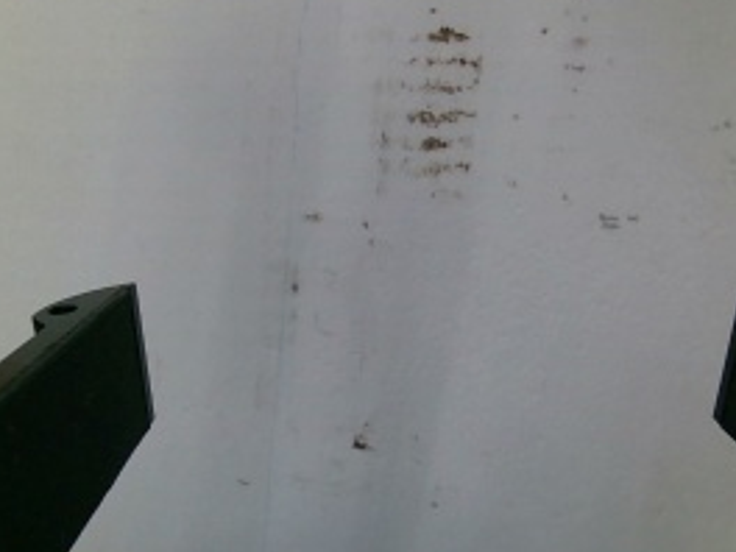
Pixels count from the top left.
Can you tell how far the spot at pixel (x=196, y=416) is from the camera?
Around 11.0 in.
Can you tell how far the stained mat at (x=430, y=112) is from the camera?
Around 10.2 in.
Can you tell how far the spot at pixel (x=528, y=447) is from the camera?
Around 10.3 in.
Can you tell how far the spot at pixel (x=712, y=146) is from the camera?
Around 9.7 in.
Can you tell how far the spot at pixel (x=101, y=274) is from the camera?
Around 11.0 in.
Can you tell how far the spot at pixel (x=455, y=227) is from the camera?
Around 10.2 in.
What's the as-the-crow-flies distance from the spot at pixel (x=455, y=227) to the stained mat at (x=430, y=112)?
2.0 in
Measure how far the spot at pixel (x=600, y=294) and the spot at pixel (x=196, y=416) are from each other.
About 7.4 in apart.
